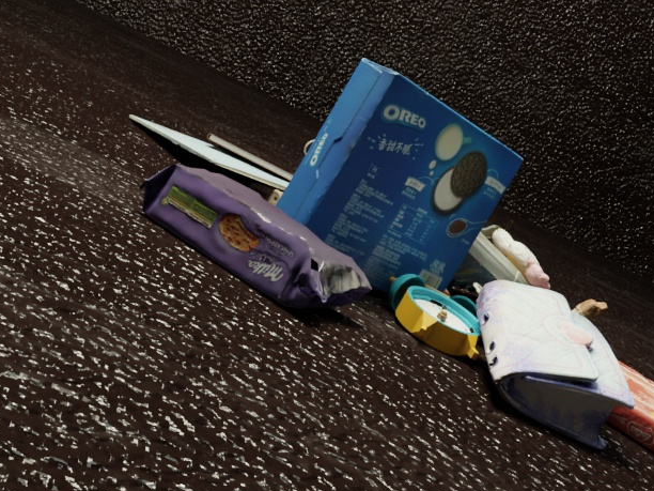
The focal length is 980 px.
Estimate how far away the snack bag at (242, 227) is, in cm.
86.1
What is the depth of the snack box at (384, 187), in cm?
99.4
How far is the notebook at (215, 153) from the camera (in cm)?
128.5
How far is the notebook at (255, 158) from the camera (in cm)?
140.1
